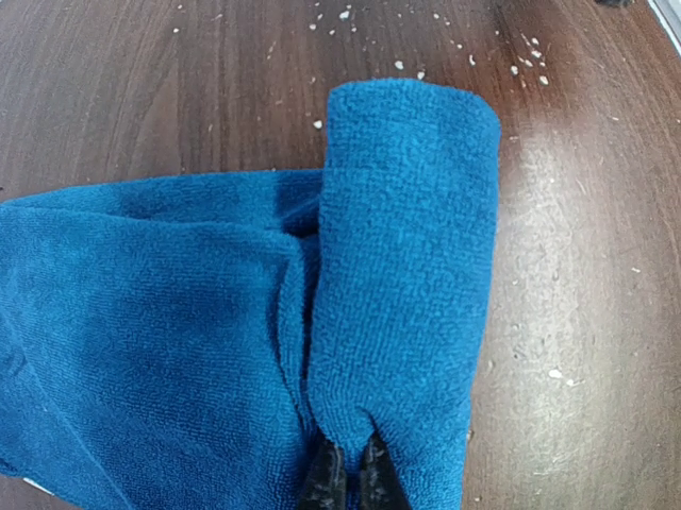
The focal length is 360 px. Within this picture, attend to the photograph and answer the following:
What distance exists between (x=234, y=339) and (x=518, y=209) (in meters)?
0.104

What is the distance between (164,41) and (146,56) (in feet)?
0.040

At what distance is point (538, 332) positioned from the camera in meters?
0.107

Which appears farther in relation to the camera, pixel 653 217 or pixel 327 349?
pixel 653 217

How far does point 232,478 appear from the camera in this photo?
97 mm

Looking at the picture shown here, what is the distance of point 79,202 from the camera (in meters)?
0.128

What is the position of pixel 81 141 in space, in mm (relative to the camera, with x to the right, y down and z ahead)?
(-139, -64, 142)

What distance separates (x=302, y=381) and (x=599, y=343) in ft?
0.335

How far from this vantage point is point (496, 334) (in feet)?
0.357

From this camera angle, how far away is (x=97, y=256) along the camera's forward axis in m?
0.118

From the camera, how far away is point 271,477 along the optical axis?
0.305 feet

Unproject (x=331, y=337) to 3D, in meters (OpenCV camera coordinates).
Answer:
(-0.004, 0.017, 0.084)

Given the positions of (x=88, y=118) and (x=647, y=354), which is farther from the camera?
(x=88, y=118)

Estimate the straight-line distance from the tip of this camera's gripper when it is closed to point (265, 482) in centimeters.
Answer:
3.0

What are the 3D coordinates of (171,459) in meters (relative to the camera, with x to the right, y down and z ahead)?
(-0.062, 0.067, 0.101)

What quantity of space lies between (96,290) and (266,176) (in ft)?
0.265

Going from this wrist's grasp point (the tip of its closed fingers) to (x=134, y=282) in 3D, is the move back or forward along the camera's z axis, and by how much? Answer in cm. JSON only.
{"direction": "forward", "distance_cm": 2.0}

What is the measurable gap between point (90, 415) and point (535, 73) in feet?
0.743

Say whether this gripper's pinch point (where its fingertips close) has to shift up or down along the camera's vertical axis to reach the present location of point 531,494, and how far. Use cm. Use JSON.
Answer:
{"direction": "down", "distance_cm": 2.9}

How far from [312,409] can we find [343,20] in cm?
15.4

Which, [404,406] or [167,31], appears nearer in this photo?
[404,406]

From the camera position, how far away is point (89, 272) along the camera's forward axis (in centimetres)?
11.7

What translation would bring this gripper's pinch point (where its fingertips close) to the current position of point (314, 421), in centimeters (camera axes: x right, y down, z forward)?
(-1.1, -1.0, 0.0)

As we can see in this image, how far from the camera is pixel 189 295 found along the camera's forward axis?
0.109 m

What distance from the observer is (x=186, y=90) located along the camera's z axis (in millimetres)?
137

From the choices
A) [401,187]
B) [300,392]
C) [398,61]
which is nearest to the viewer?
[401,187]

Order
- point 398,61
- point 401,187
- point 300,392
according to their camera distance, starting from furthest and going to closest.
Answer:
point 398,61
point 300,392
point 401,187
